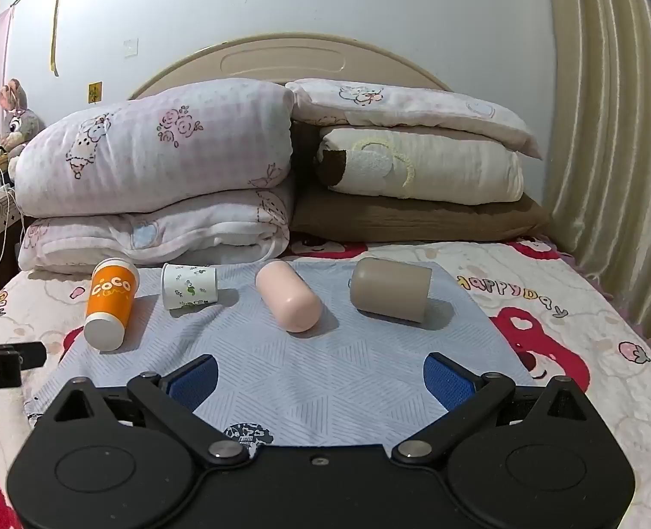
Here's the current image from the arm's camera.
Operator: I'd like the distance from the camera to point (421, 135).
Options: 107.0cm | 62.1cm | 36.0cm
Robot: 62.1cm
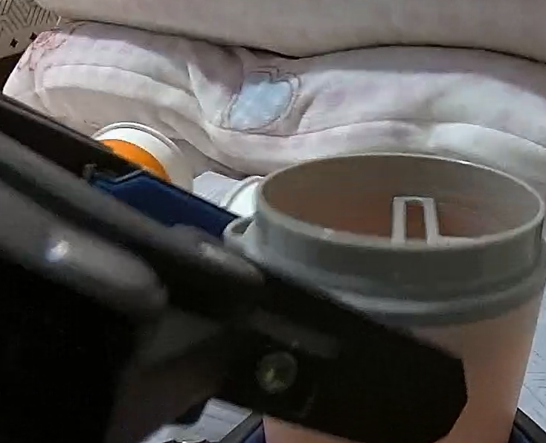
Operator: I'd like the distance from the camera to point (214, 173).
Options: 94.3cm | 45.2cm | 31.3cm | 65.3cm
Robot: 45.2cm
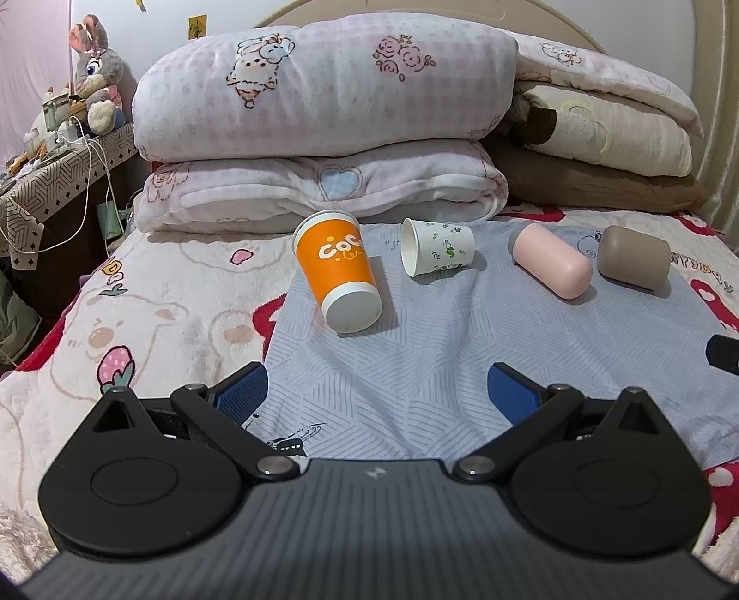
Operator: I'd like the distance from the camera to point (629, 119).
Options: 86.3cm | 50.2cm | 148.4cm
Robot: 50.2cm
